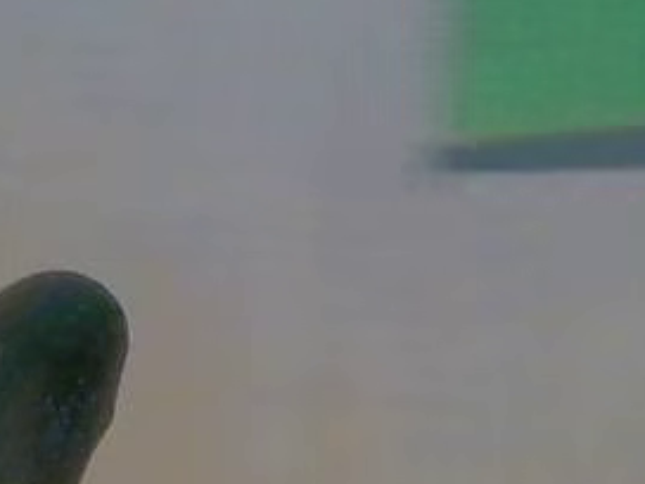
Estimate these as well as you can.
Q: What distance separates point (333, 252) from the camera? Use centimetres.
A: 33.5
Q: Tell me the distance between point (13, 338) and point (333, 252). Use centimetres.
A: 25.4
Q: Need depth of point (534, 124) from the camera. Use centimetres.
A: 31.3
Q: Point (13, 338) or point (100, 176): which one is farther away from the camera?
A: point (100, 176)
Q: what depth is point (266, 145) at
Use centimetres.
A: 30.0
